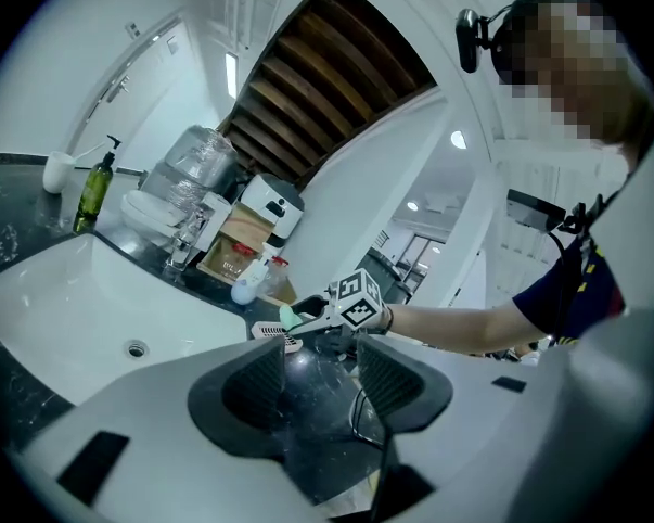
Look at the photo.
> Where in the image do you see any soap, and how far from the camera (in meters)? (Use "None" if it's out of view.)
column 286, row 317, 0.327 metres
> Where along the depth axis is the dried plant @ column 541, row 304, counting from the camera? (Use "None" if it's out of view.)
None
